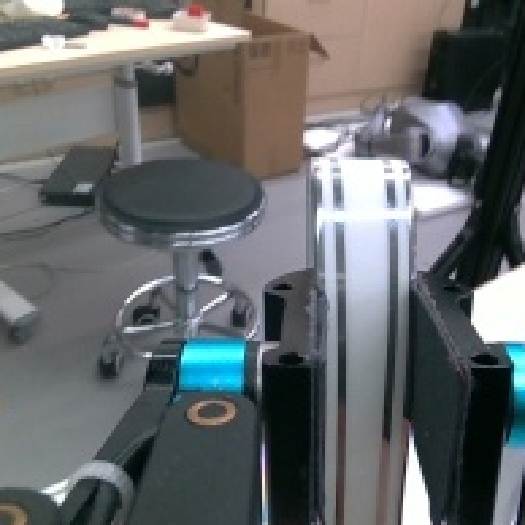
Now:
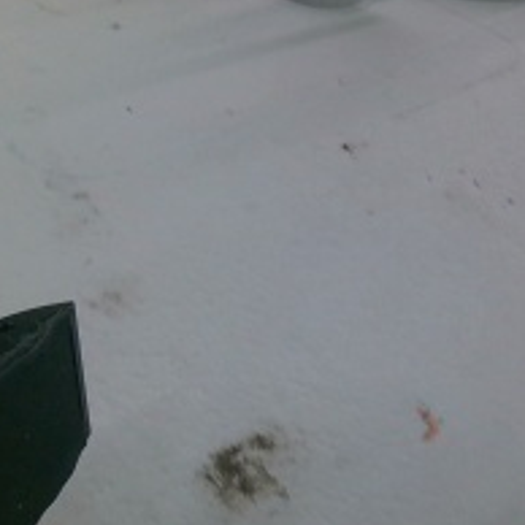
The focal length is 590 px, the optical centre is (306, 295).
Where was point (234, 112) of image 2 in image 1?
out of view
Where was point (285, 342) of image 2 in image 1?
out of view
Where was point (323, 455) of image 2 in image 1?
out of view
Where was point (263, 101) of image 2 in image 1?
out of view
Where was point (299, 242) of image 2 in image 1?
out of view
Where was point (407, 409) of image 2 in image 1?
out of view
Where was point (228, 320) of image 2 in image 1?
out of view
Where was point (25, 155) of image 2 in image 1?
out of view
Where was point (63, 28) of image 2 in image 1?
out of view
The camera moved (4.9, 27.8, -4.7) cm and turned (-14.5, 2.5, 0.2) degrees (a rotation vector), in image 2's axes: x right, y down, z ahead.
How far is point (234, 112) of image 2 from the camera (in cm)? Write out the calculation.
Match in image 1: out of view, so can't triangulate
Depth by eye ≈ 27.4 cm
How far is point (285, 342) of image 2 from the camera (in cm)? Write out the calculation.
Match in image 1: out of view, so can't triangulate
Depth by eye ≈ 18.9 cm
